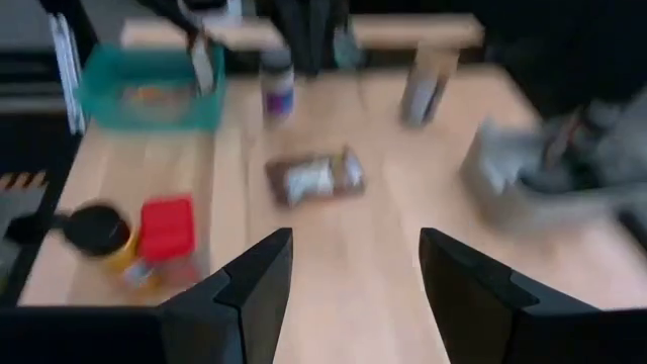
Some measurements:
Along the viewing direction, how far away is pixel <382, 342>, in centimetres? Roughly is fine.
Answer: 33 centimetres.
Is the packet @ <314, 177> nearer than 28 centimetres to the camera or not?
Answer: No.
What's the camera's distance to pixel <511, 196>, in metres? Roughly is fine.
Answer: 0.38 metres.
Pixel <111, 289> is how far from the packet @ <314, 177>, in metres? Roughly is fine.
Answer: 0.26 metres.
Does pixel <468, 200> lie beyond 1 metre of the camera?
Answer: No.
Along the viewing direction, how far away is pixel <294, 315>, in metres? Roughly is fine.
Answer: 0.34 metres.
